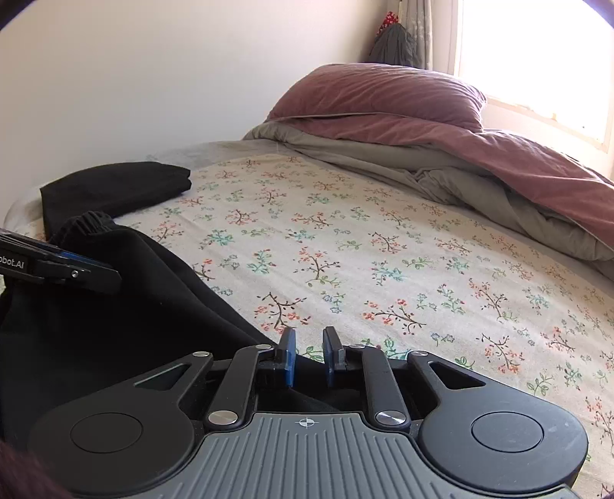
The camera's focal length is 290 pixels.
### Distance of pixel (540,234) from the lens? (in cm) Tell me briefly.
Pixel (540,234) lies at roughly 44.0 centimeters from the camera.

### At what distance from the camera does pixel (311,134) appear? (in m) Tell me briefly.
Looking through the camera, pixel (311,134) is about 0.818 meters away.

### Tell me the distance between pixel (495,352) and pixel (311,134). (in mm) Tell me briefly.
The estimated distance from pixel (311,134) to pixel (495,352) is 788 millimeters.

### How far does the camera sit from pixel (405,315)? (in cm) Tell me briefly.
The distance from the camera to pixel (405,315) is 26.2 centimeters.

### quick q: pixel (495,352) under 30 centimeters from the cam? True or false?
true

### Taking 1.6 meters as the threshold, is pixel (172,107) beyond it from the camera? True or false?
false

